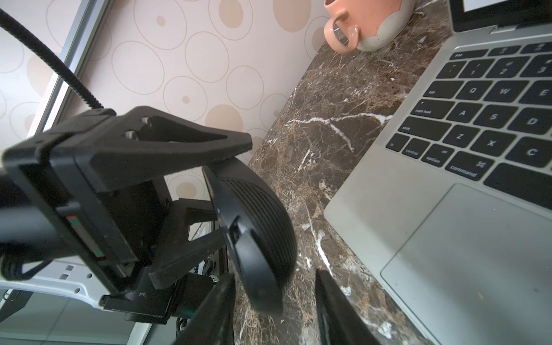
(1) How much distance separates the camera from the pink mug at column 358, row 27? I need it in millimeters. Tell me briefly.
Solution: The depth is 259 mm.
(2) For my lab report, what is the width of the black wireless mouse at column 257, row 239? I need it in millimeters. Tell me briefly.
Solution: I'd put it at 30 mm.
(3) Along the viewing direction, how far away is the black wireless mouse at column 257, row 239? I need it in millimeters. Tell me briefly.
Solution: Looks like 81 mm.
